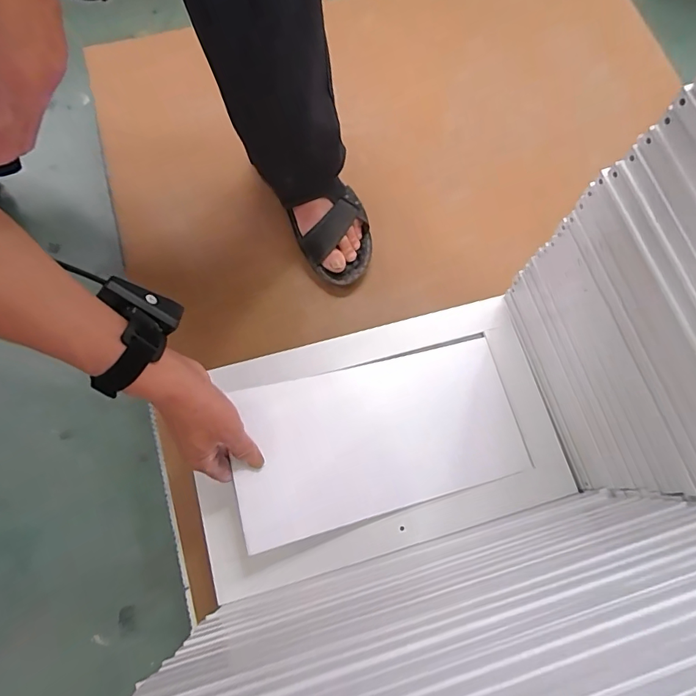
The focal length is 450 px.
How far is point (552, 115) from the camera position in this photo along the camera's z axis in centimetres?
76.9

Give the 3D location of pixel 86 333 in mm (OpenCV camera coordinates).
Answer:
(-191, -11, 328)

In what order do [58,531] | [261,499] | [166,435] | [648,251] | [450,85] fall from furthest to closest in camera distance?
[450,85] → [58,531] → [166,435] → [261,499] → [648,251]

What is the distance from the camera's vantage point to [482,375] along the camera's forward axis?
57.1 centimetres

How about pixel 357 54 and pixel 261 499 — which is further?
pixel 357 54

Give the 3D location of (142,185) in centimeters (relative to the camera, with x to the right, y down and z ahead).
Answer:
(-31.6, -24.9, 69.1)

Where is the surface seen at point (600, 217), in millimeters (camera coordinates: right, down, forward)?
(207, -107, 369)

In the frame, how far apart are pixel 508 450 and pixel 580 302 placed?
0.201 m

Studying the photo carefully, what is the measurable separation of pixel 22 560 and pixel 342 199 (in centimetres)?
72.3

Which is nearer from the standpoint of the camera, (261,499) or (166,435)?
(261,499)

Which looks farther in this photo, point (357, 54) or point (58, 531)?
point (357, 54)

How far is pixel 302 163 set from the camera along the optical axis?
1.811 feet

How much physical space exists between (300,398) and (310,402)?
0.045 feet

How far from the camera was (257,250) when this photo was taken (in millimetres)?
724

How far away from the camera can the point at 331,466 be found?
55.2cm

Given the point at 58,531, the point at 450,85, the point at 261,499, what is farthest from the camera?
the point at 450,85

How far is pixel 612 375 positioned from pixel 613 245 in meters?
0.125

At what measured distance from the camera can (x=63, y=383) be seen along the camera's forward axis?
76.9cm

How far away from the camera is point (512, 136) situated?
78.7 cm

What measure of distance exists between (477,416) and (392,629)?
11.25 inches

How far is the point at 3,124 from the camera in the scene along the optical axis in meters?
0.230

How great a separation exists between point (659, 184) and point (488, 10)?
0.730m

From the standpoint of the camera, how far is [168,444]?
586 millimetres
